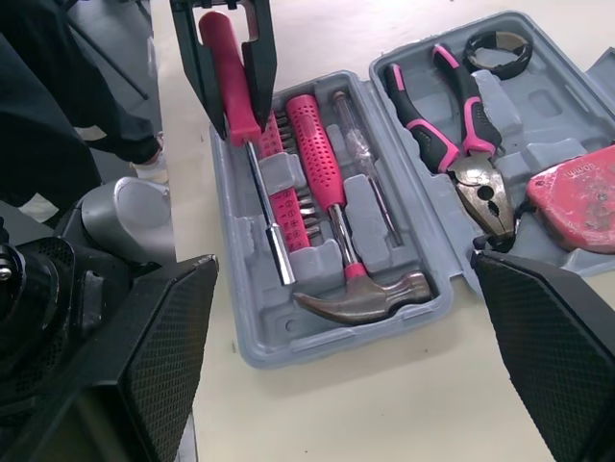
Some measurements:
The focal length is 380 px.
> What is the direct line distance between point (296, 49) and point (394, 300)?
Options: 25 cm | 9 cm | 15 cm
25 cm
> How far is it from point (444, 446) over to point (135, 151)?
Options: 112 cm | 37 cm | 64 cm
112 cm
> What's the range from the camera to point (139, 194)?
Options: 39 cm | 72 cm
39 cm
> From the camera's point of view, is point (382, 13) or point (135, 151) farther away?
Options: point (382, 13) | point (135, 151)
point (135, 151)
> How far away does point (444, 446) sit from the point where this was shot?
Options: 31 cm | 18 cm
18 cm
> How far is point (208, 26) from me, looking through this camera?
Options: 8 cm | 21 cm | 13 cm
21 cm
